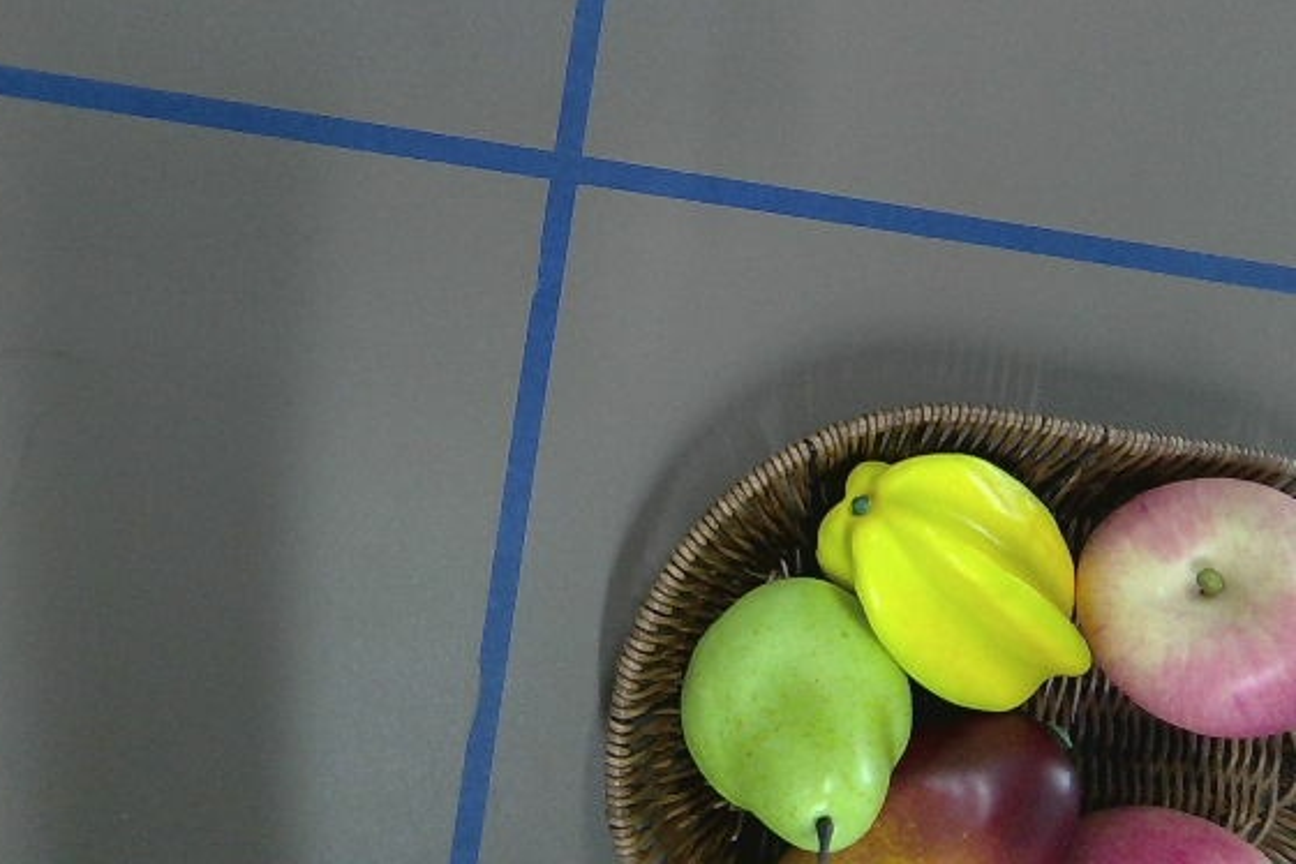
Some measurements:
| the green pear width across (cm) | 6.9 |
| distance from the red apple located at (1186, 576) to the wicker basket located at (1082, 470) (cm) | 4.7 |
| far object the wicker basket vs the green pear | wicker basket |
| distance from camera to the red apple located at (1186, 576) (cm) | 34.0 |
